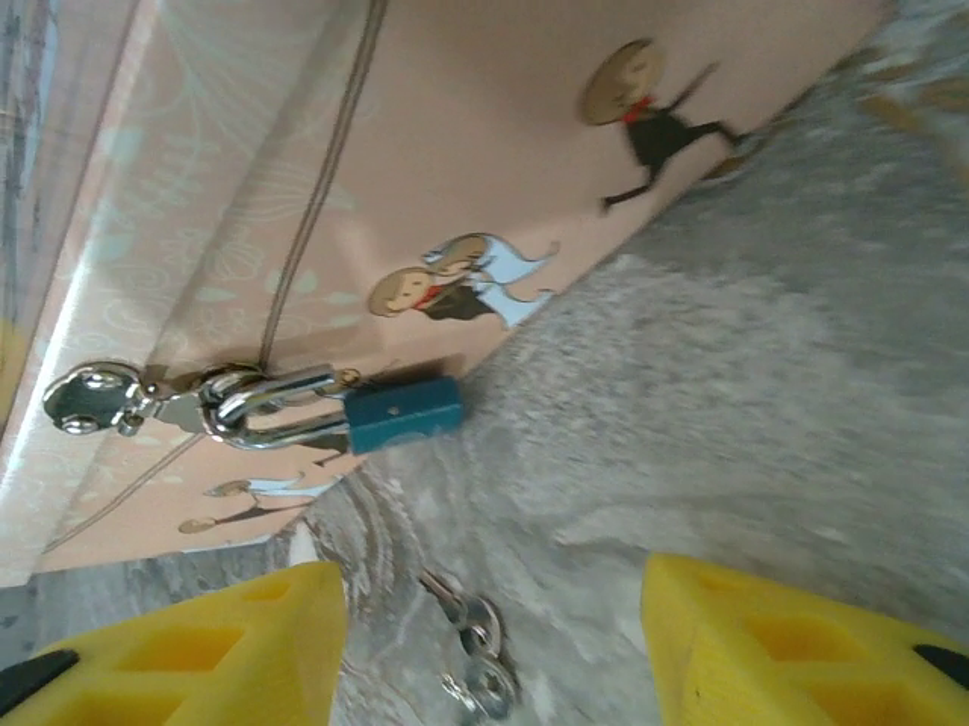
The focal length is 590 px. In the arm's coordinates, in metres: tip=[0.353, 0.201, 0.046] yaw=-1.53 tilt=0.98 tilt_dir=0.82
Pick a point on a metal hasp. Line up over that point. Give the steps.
Metal hasp: at (102, 394)
Going straight down, the gripper lands at: (602, 566)
Offset right in the picture ~ -0.040 m
Offset up in the picture ~ 0.032 m
Picture right, in the arm's axes = (cos(yaw), sin(yaw)) = (cos(-1.53), sin(-1.53)) = (0.041, -0.999)
Picture up, in the arm's axes = (-sin(yaw), cos(yaw)) = (0.999, 0.041)
Move = offset right * picture right + offset up * picture up = -0.040 * (0.041, -0.999) + 0.032 * (0.999, 0.041) = (0.030, 0.041) m
Goal = tip + move = (0.353, 0.201) + (0.030, 0.041) = (0.383, 0.242) m
Distance to move = sqrt(0.030**2 + 0.041**2) = 0.051 m
Lined up before moving (within 0.02 m)? 0.051 >= 0.02, so no
